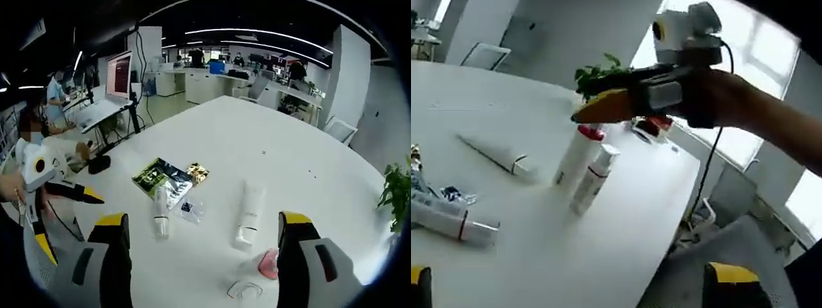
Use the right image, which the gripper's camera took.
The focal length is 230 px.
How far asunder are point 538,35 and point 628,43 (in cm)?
144.7

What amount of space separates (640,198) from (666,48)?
39.1 centimetres

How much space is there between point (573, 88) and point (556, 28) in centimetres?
103.4

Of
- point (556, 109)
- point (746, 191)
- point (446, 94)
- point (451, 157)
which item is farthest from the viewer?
point (746, 191)

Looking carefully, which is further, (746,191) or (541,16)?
(541,16)

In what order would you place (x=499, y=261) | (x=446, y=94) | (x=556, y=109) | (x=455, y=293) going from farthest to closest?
(x=556, y=109)
(x=446, y=94)
(x=499, y=261)
(x=455, y=293)

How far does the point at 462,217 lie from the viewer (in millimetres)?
190

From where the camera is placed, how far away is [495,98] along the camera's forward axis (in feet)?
2.202

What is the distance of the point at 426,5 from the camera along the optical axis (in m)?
3.074

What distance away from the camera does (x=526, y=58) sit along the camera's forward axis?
3105 millimetres

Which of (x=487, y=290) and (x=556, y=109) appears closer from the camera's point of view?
(x=487, y=290)

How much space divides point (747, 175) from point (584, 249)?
245.2cm

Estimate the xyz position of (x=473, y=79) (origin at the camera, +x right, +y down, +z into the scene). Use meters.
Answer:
(-0.576, -0.326, 0.764)

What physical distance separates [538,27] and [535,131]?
10.568 ft

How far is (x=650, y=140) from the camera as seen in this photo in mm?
1416

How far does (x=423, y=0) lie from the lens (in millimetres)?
2904

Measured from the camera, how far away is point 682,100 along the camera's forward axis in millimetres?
203

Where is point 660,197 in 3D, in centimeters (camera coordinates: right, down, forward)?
(12.8, 12.3, 63.3)

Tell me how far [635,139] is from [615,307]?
40.10 inches

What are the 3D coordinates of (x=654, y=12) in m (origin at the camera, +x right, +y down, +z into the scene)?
(0.568, -1.792, 2.452)

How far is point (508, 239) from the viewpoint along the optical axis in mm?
239

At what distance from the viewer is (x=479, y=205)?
257 mm

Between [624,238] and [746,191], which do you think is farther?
[746,191]
